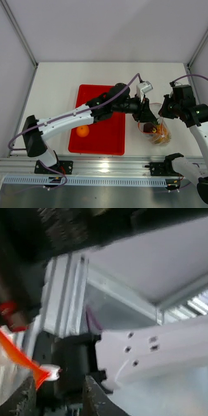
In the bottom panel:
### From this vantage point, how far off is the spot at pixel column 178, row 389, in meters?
0.710 meters, roughly.

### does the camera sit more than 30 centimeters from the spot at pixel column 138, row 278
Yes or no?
yes

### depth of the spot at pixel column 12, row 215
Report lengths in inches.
About 5.1 inches.

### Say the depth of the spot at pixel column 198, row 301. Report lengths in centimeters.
About 92.2 centimeters.

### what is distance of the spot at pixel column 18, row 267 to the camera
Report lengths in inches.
Roughly 5.5 inches from the viewpoint.

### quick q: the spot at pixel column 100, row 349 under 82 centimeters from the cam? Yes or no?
yes

